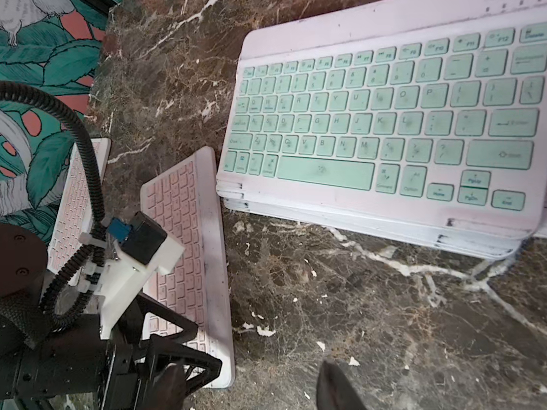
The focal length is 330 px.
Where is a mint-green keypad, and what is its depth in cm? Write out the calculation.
Pixel: (383, 111)
Endpoints: (238, 83), (539, 118)
Apparent span = √((539 - 238)² + (118 - 83)²) = 303 px
True span ≈ 22.8 cm
Depth = focal length · true span / apparent span = 330 · 22.8 / 303 = 24.8 cm
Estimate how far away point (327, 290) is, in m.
0.278
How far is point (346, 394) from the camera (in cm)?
7.9
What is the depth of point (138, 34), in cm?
59.9
